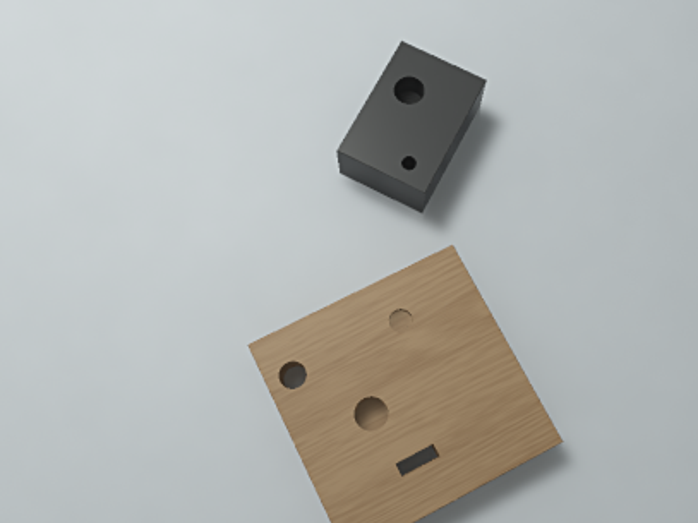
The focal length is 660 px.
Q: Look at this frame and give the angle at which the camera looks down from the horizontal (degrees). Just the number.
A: 72
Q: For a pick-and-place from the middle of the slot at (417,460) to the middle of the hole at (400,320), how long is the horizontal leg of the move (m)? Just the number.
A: 0.066
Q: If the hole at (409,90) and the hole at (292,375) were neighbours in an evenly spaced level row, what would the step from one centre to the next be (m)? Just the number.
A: 0.154
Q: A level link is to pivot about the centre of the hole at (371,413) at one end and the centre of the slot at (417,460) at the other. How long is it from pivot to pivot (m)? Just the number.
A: 0.030
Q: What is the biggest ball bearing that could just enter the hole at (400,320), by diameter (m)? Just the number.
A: 0.012
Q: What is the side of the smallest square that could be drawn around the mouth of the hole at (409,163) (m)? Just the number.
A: 0.008
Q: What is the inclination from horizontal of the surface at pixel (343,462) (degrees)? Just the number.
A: 0
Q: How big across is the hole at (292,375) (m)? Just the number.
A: 0.013
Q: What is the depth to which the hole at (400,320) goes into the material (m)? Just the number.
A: 0.003
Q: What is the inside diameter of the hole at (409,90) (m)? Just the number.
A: 0.016
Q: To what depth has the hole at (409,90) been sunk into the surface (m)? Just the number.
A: 0.013
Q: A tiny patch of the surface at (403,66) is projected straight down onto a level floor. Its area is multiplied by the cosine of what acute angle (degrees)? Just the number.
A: 0
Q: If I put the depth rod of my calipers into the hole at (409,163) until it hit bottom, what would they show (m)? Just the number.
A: 0.012
